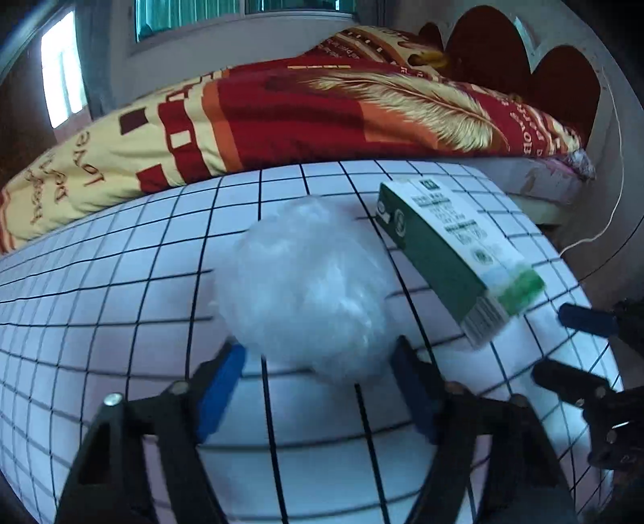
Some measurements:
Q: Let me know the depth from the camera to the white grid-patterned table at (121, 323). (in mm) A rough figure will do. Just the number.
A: 134
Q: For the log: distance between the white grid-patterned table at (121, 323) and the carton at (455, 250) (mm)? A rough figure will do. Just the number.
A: 222
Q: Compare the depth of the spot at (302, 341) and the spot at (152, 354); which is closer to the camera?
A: spot at (302, 341)
